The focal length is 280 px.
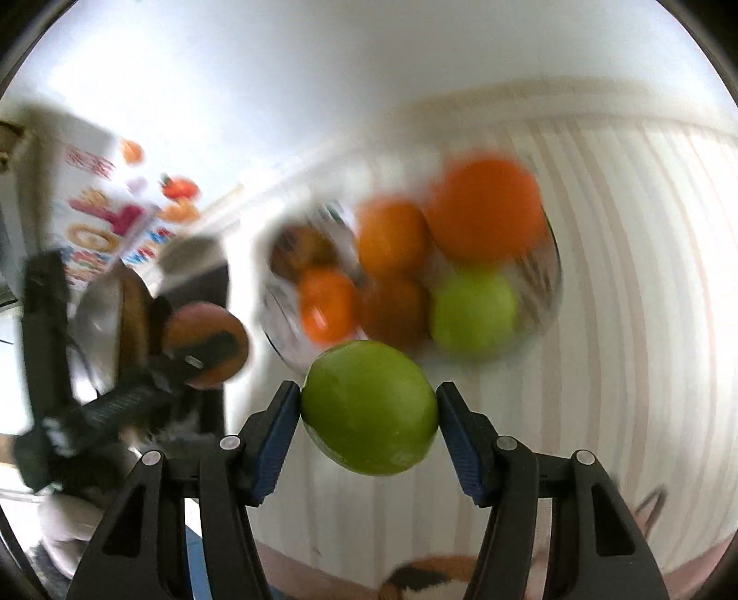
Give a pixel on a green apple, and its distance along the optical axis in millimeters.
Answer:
(369, 406), 94 millimeters

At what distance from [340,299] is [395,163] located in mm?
172

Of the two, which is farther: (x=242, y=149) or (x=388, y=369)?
(x=242, y=149)

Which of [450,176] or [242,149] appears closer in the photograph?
[450,176]

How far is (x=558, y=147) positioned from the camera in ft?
0.61

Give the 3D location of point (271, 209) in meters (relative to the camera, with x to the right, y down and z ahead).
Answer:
(-0.128, -0.142, 0.352)

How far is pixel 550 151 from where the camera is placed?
192 mm

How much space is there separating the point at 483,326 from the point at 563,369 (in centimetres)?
8.5

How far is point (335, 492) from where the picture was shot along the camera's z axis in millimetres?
237

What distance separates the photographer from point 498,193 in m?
0.14

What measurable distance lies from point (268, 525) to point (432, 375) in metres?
0.28

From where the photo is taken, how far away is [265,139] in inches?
9.53

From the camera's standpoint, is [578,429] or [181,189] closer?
[578,429]

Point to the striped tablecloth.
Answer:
(646, 300)

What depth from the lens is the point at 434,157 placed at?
248 mm

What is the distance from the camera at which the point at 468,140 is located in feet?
0.76

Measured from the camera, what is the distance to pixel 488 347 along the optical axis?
0.16 m

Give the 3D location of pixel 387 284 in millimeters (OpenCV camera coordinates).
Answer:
(14, -20, 194)

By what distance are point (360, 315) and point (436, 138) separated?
195mm
